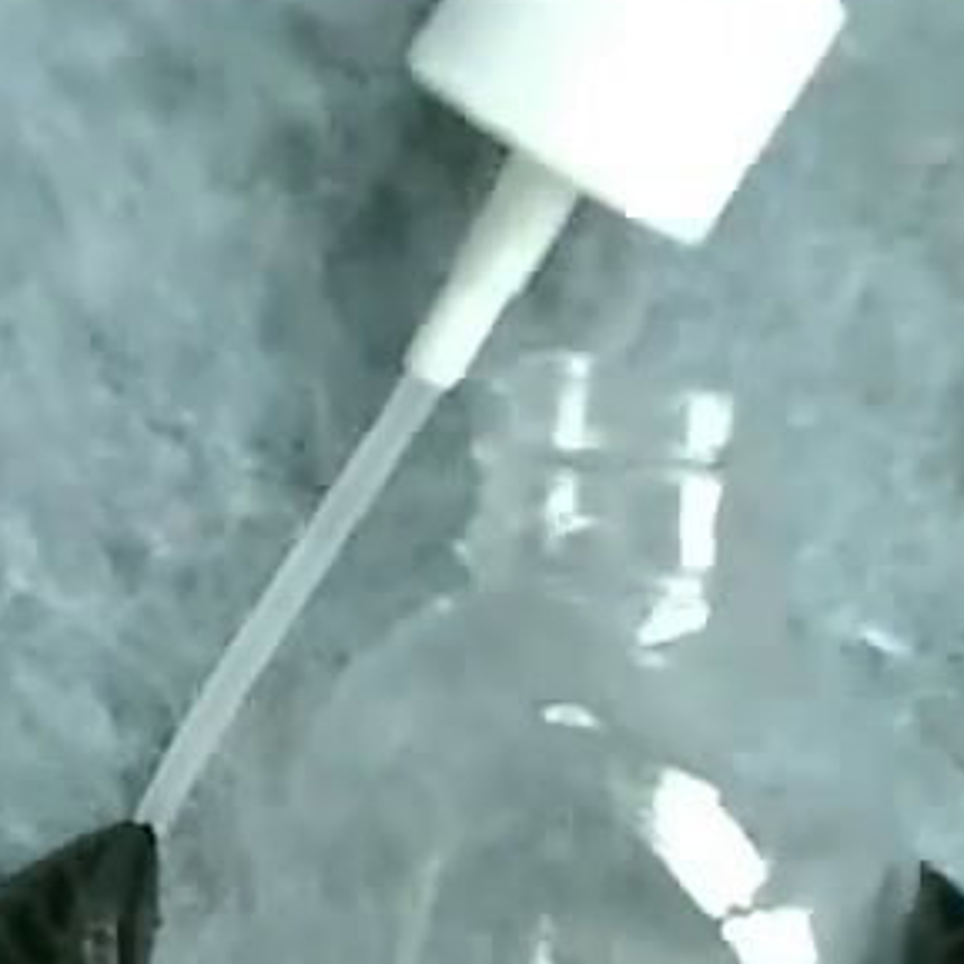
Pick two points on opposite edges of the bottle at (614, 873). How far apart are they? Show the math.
Actual size ≈ 5.4 cm
Edges: (256, 873), (908, 873)
Apparent size = 908 - 256 = 652 px
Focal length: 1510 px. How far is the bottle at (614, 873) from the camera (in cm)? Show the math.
Depth = focal length * actual size / apparent size = 1510 * 5.4 / 652 = 12.5 cm
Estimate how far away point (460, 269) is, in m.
0.111
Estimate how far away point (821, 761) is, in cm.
12.5
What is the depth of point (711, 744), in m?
0.123
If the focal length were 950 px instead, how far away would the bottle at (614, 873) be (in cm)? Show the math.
Depth = focal length * actual size / apparent size = 950 * 5.4 / 652 = 7.9 cm
